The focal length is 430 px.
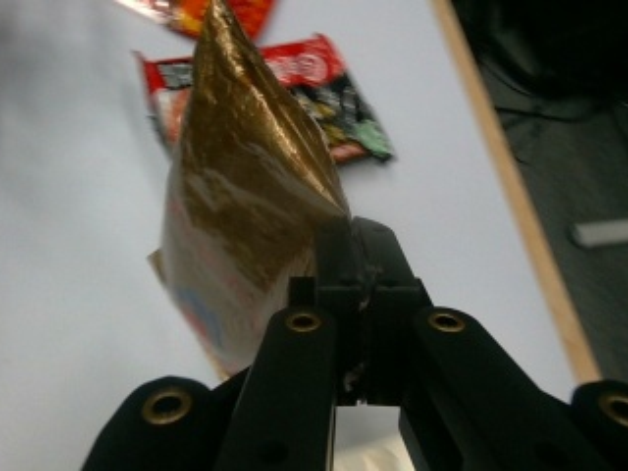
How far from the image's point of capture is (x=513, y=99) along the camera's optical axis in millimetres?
1549

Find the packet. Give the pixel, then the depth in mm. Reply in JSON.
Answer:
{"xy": [244, 210], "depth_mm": 121}

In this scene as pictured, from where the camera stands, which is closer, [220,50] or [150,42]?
[220,50]

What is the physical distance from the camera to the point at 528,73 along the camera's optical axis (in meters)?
1.572

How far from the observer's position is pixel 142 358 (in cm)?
30.9

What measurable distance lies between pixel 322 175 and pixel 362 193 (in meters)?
0.321

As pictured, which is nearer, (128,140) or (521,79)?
(128,140)

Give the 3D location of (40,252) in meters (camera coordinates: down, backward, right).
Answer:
(0.012, -0.310, -0.202)

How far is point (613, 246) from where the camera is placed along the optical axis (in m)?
1.461

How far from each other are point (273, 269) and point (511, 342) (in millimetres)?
363

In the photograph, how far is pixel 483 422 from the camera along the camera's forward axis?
0.171 feet

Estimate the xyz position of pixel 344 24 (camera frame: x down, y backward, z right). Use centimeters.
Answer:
(-24.2, -48.8, 3.5)

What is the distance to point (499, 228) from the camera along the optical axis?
0.460 meters

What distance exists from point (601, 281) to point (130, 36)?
5.011 ft

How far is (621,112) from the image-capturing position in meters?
1.706

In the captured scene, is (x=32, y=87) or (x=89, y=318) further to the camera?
(x=32, y=87)

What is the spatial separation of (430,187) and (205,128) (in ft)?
1.221

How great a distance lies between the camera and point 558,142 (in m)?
1.549
